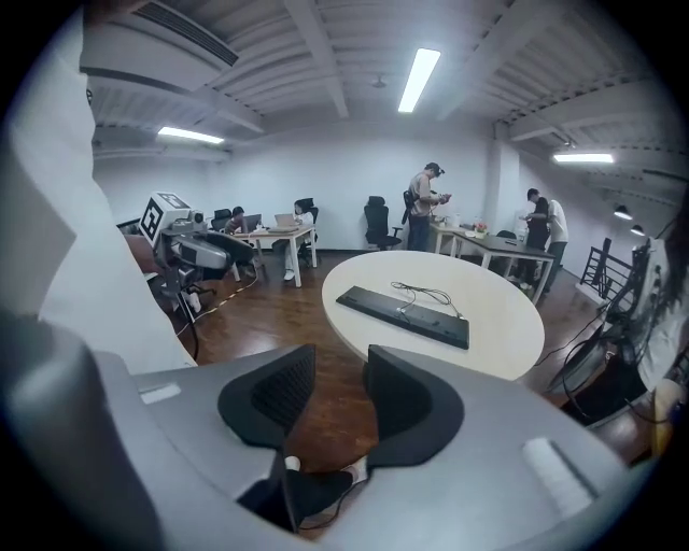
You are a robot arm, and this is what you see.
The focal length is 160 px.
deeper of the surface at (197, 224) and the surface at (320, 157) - The surface at (320, 157)
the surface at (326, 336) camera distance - 1.23 metres
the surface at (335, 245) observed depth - 3.06 metres
